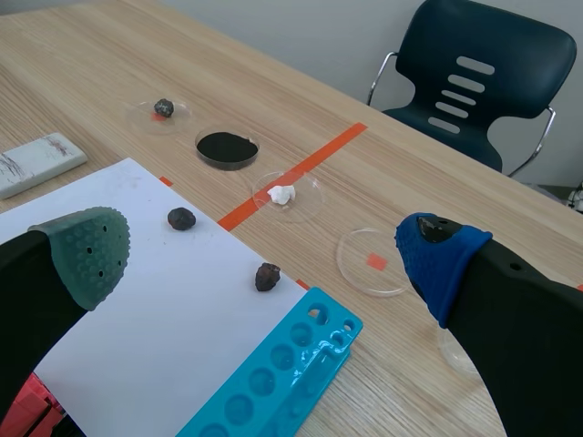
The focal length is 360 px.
Which is at less depth: the surface at x=144, y=309 or the surface at x=445, y=127?
1. the surface at x=144, y=309
2. the surface at x=445, y=127
=> 1. the surface at x=144, y=309
the camera and the surface at x=441, y=350 more than 44 cm apart?
1. Yes
2. No
=> 2. No
Report the depth value at the surface at x=45, y=246.
1. 17.5 cm
2. 8.0 cm
=> 2. 8.0 cm
Please tell me whether the surface at x=281, y=197 or the surface at x=135, y=31 is farther from the camera.
1. the surface at x=281, y=197
2. the surface at x=135, y=31
=> 2. the surface at x=135, y=31
